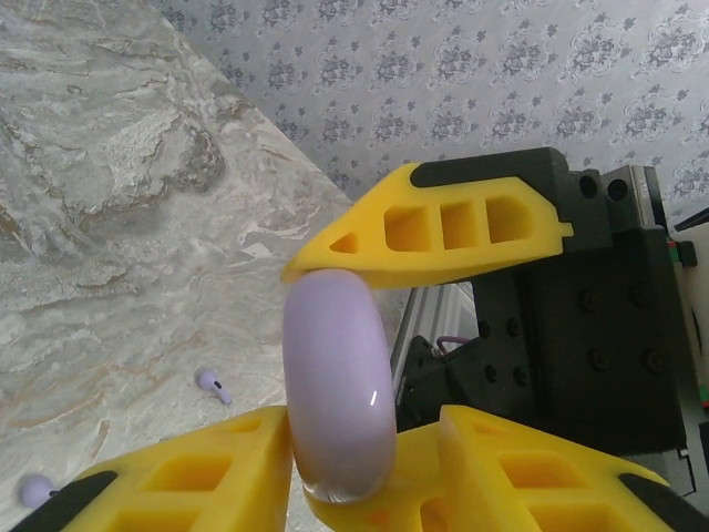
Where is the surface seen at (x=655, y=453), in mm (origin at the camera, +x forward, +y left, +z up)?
(88, -62, -38)

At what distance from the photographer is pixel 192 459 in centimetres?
6.7

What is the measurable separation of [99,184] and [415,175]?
0.384 metres

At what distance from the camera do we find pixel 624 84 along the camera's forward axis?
1.821 ft

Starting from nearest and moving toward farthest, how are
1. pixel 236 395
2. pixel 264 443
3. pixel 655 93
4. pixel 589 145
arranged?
1. pixel 264 443
2. pixel 236 395
3. pixel 655 93
4. pixel 589 145

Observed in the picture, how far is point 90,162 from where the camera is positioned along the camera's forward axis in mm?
393

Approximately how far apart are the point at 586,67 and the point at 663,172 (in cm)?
18.1

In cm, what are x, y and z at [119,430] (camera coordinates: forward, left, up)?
(29.1, 15.8, -11.1)

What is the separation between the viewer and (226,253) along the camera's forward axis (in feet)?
1.460

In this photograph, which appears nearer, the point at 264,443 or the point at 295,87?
the point at 264,443

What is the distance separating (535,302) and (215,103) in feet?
1.830

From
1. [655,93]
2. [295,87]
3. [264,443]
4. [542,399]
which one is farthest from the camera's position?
[295,87]

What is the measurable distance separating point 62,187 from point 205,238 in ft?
0.419

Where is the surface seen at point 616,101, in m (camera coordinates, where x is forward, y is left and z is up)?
(0.568, -0.349, 0.217)

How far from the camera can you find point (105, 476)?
0.063 meters

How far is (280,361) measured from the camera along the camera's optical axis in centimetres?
41.5

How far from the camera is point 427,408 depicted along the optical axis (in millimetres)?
452

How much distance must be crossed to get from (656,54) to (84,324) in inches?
26.74

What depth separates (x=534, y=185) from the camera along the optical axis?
3.65 inches

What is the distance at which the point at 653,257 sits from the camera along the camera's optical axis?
3.62 inches

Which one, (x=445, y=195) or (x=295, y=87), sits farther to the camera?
(x=295, y=87)

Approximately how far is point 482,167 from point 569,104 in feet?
1.954

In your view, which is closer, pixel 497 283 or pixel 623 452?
pixel 623 452
